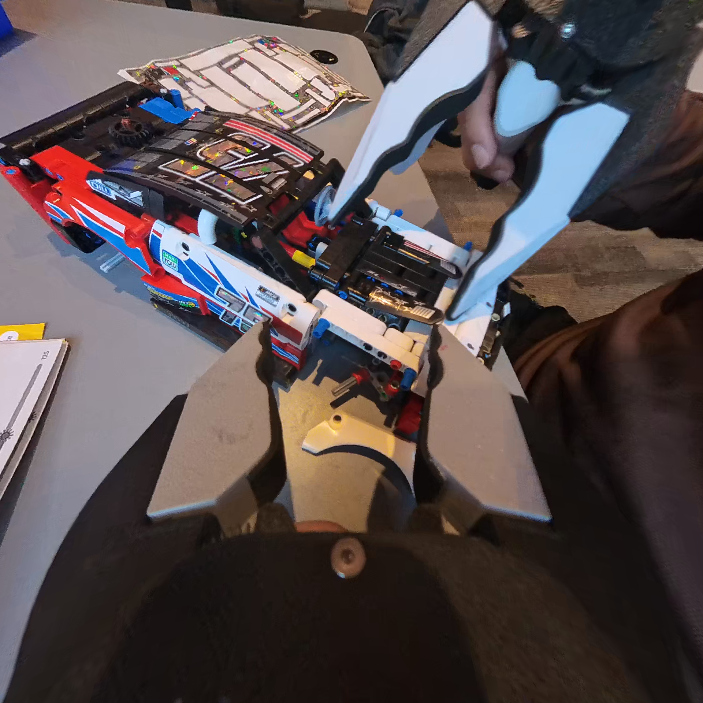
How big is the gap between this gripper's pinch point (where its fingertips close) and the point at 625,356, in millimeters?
181

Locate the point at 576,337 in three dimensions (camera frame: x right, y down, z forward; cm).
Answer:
(19.7, -1.2, 25.8)

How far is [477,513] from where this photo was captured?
61mm

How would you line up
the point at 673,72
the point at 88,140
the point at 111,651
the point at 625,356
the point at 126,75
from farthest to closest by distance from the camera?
the point at 126,75, the point at 625,356, the point at 88,140, the point at 673,72, the point at 111,651

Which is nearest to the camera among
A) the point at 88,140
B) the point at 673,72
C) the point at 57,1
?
the point at 673,72

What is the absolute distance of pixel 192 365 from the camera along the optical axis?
16.9 cm

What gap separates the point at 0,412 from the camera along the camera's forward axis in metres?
0.138

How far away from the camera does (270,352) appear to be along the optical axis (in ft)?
0.380

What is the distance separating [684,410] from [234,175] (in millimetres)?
258

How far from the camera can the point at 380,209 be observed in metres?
0.180

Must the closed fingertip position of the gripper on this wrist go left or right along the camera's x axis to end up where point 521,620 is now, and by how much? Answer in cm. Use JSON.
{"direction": "right", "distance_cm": 2.5}

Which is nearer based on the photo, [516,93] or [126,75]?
[516,93]

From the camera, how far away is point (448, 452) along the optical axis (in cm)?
7.2

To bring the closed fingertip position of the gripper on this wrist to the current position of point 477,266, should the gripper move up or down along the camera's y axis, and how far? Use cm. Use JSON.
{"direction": "up", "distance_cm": 2.4}

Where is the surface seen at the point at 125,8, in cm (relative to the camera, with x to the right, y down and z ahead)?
(-25.5, -38.6, 33.3)

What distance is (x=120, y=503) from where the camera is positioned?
0.061 m

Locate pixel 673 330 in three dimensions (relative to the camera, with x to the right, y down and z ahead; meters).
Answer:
(0.199, -0.013, 0.182)

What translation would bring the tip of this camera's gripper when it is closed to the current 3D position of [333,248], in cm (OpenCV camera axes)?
(-0.9, -4.0, 0.4)

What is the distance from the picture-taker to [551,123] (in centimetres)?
12.1

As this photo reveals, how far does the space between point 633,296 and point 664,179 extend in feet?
4.794

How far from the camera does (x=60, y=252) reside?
18.7cm

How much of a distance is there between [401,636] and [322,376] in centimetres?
14.2

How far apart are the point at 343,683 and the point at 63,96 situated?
416mm

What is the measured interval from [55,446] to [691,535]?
298mm

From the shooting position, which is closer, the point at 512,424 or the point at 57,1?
the point at 512,424

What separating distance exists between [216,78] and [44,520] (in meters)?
0.392

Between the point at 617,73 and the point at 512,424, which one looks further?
the point at 617,73
